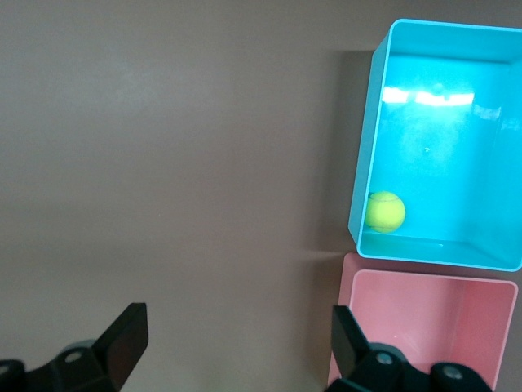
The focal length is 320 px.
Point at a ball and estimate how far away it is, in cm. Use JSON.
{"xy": [385, 212], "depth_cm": 49.0}
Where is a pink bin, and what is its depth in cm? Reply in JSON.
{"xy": [489, 286], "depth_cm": 50.2}
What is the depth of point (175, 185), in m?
0.540
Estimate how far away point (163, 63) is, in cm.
50.8
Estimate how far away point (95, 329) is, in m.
0.587
